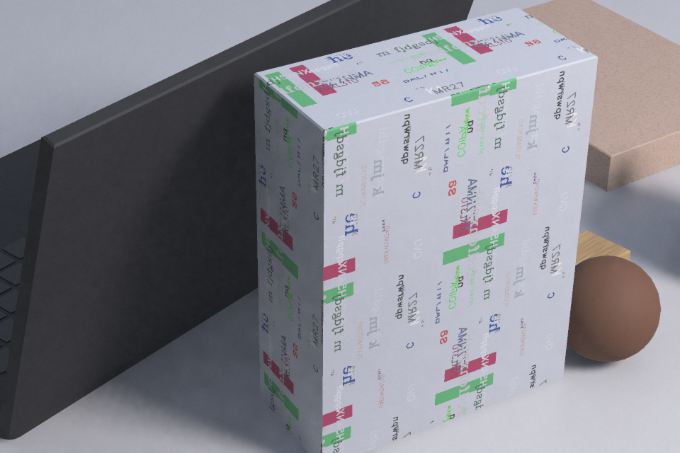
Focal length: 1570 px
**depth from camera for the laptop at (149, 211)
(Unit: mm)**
That's 745 mm.

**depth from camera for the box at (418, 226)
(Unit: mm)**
That's 725 mm.

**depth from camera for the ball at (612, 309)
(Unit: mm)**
That's 811 mm.

